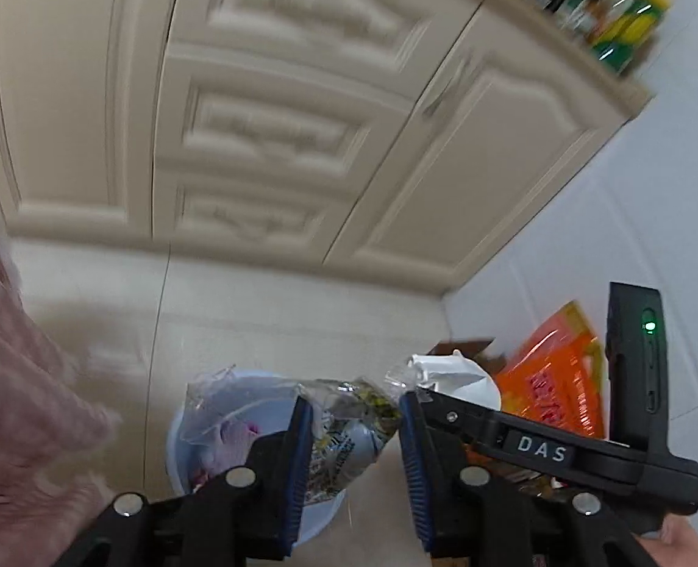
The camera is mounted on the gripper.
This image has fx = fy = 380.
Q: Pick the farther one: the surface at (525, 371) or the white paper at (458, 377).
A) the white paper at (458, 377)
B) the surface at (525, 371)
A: B
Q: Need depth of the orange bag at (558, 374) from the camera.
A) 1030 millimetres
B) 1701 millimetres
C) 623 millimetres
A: C
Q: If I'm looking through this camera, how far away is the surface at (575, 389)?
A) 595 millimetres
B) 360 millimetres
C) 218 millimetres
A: A
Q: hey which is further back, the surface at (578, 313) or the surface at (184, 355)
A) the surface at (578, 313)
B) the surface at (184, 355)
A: B
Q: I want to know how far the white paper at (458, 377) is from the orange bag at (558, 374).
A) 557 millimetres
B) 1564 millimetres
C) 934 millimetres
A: A
